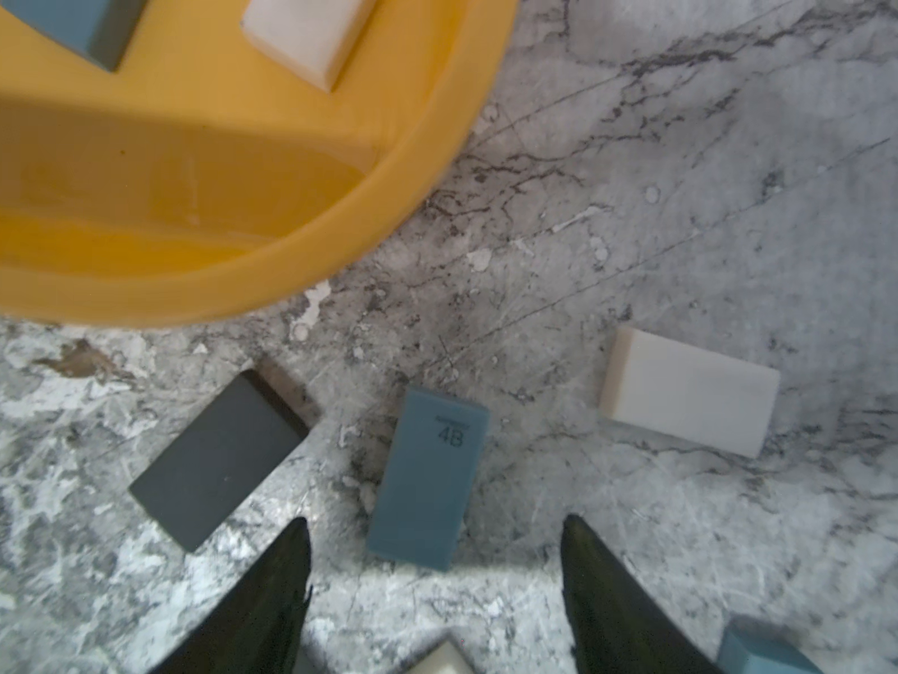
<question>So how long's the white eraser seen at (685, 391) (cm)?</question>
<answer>4.7</answer>
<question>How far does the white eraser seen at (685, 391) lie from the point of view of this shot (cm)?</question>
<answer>10.8</answer>
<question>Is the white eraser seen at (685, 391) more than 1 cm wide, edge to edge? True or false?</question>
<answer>True.</answer>
